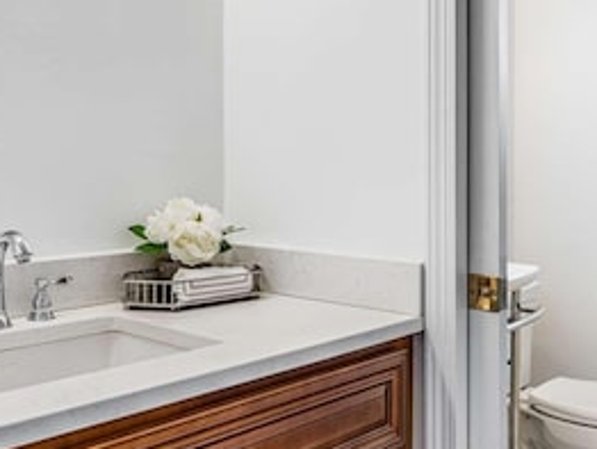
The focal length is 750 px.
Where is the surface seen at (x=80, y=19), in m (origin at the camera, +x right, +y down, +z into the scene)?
(-0.46, -0.43, 1.52)

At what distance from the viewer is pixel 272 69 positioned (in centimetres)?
171

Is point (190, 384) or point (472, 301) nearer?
point (190, 384)

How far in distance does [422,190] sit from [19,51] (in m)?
0.84

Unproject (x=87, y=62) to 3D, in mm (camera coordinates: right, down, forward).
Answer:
(-446, -344, 1539)

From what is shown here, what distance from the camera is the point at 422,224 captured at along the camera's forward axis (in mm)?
1475

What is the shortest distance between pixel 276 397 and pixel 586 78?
2.07 metres

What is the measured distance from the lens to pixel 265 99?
1.73 meters

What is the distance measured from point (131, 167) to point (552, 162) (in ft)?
5.89

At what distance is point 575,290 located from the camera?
2.81 m

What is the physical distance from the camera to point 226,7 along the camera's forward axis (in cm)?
180

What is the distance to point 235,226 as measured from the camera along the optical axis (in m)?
1.78

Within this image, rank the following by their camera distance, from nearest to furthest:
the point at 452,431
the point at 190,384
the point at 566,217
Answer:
the point at 190,384
the point at 452,431
the point at 566,217

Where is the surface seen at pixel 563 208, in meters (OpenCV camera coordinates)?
(0.99, -0.07, 2.82)

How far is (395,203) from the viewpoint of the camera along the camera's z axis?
4.97ft

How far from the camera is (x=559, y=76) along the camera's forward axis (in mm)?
2795

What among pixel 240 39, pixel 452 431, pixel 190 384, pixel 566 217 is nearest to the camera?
pixel 190 384

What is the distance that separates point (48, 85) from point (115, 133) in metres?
0.18

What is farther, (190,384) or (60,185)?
(60,185)

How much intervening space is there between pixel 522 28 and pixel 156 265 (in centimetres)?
190

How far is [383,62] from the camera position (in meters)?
1.51

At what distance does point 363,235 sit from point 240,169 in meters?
0.39
